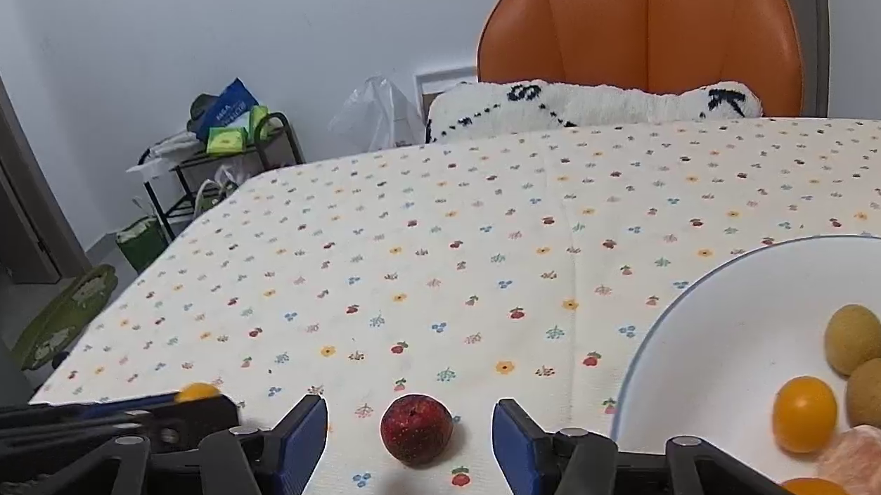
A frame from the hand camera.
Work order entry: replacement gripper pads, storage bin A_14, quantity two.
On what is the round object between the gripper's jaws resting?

A patterned tablecloth

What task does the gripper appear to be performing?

The gripper appears to be picking up small round fruits from the table, possibly to place them in the dish.

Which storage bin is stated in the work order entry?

A_14

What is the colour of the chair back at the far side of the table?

Orange-brown

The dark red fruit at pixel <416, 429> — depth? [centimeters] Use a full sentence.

From the look of it, the dark red fruit at pixel <416, 429> is 18.0 cm from the camera.

